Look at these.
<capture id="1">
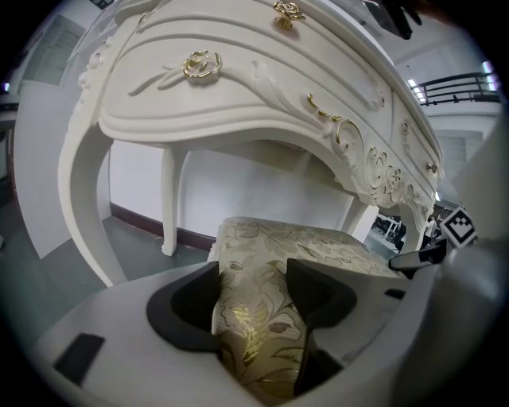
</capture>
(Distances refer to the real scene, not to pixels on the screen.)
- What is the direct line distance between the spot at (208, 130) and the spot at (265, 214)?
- 56.1 centimetres
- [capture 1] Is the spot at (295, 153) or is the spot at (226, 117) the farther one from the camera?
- The spot at (295, 153)
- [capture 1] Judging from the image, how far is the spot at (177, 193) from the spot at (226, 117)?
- 47.5 centimetres
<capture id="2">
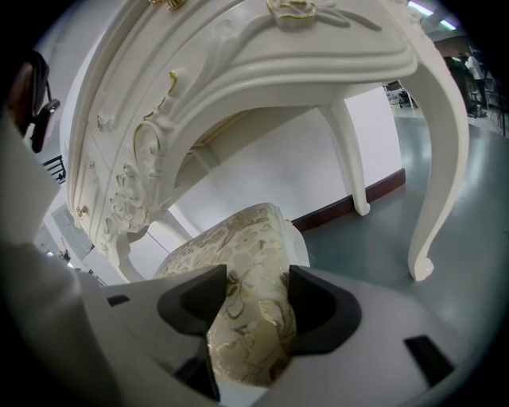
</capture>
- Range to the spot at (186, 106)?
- 6.7 centimetres
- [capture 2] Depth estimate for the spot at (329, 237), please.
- 53.1 centimetres
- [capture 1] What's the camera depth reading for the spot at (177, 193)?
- 44.9 centimetres
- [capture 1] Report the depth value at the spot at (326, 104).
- 7.9 centimetres
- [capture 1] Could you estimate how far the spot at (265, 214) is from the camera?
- 61.4 centimetres
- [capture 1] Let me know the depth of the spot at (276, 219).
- 62.4 centimetres
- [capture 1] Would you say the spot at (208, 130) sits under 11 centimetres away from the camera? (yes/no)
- Yes
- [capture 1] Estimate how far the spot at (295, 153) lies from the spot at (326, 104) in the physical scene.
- 39.4 centimetres
